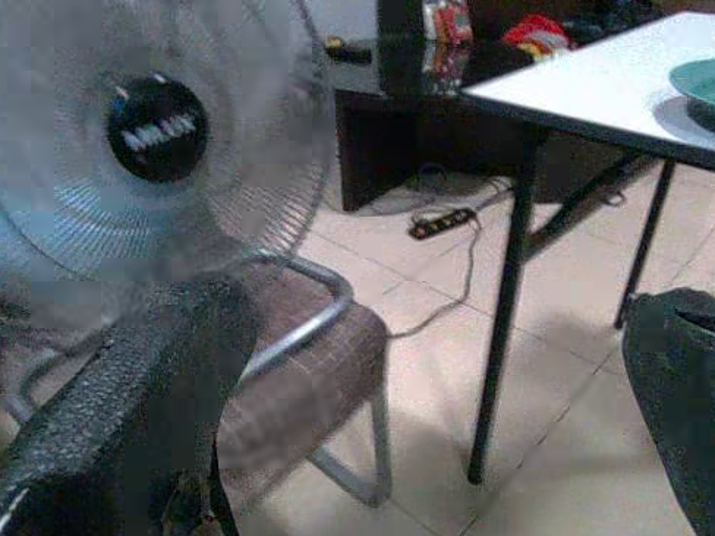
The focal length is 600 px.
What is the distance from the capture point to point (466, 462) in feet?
3.39

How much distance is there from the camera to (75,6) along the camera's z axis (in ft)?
1.59

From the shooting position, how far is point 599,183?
75.1cm

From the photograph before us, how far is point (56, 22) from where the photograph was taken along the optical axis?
0.48 meters

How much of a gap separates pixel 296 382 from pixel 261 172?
0.25m

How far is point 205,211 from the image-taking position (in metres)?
0.61

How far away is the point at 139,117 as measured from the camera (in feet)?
1.69

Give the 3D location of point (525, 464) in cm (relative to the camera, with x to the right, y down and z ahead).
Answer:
(28.9, 34.0, 102.2)

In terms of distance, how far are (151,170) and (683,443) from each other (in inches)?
20.24

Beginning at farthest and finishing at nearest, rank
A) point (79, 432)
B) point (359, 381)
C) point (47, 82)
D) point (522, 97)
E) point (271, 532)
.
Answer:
point (271, 532) → point (359, 381) → point (522, 97) → point (47, 82) → point (79, 432)

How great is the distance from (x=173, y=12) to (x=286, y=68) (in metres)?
0.13

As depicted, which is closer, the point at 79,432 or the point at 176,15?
the point at 79,432

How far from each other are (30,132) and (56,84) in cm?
4.4

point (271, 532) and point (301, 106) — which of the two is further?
point (271, 532)

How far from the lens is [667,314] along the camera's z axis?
0.08 m

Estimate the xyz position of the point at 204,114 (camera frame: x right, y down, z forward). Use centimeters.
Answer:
(-14.0, -14.0, 55.3)

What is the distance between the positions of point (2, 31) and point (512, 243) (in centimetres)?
58.0

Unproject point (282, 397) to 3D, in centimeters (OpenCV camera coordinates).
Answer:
(-8.6, 14.9, 69.3)

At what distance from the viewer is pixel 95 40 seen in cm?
49.9

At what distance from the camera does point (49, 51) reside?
18.89 inches

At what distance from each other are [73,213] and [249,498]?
1.209 ft

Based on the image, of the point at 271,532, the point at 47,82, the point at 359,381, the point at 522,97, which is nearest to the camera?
the point at 47,82

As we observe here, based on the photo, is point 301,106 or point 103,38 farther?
point 301,106
